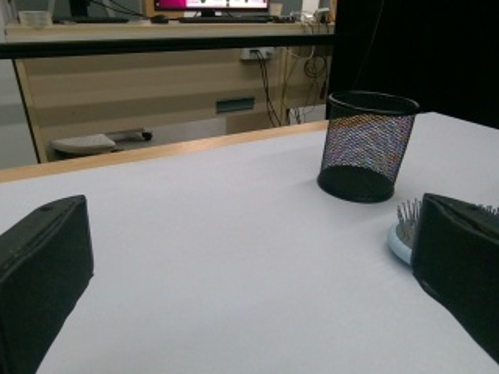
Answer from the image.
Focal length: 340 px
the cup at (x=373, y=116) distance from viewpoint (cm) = 31
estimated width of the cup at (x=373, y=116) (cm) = 7
